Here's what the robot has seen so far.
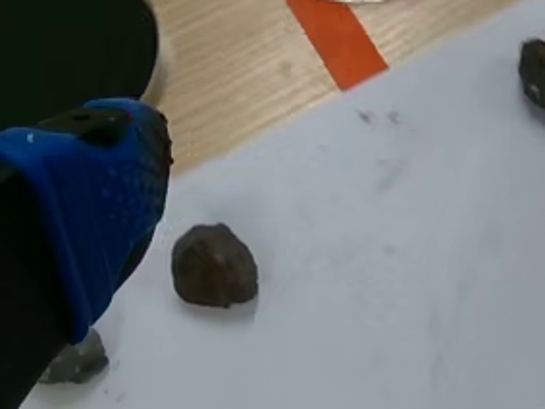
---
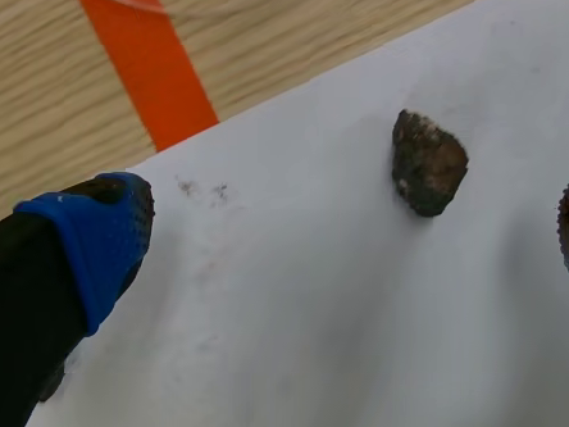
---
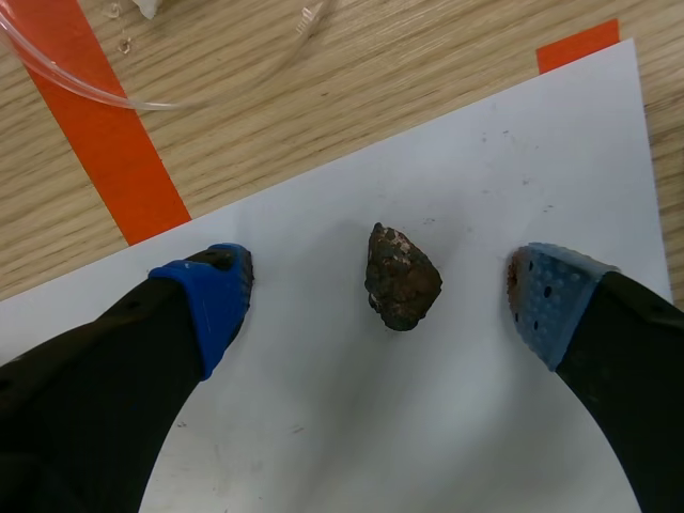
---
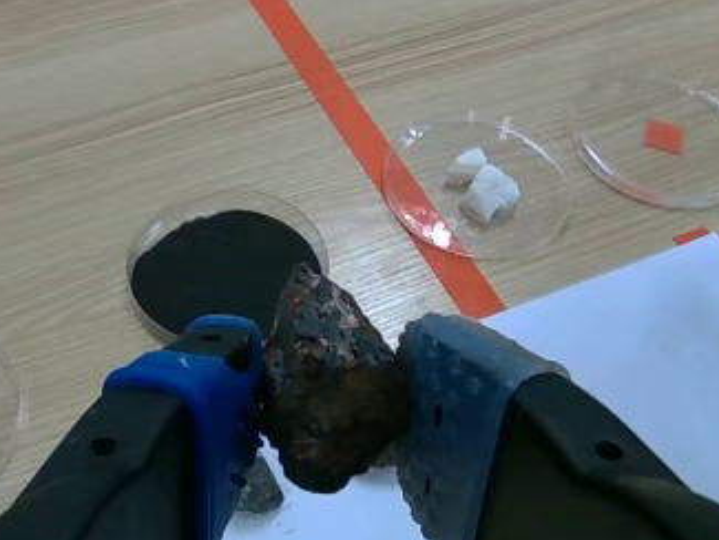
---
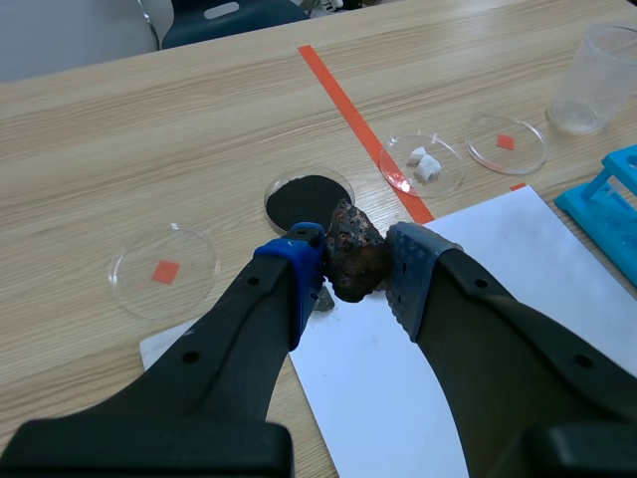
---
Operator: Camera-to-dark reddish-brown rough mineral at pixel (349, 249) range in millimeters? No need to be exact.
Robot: 143
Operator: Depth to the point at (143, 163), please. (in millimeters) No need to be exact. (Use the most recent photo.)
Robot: 416
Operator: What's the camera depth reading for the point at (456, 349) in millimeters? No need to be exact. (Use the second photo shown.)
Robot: 156
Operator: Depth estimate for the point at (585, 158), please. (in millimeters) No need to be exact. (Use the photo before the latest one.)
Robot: 463
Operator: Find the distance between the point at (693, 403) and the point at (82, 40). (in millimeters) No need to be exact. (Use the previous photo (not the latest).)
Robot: 359
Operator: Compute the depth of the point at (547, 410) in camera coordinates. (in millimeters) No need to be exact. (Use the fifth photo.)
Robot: 75
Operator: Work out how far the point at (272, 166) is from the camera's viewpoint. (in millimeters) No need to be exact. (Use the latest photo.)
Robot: 418
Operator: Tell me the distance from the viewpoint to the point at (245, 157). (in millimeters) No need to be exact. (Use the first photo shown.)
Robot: 271
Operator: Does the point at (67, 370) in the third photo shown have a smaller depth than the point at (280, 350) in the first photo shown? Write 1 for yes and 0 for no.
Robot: 1
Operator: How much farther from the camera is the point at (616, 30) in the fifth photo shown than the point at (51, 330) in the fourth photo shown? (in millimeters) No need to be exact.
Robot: 63
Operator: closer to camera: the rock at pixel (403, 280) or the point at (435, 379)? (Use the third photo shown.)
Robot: rock at pixel (403, 280)
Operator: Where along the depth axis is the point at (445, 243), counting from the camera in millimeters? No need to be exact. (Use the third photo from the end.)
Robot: 116
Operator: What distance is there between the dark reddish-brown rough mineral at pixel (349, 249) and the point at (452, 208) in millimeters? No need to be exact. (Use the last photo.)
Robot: 281
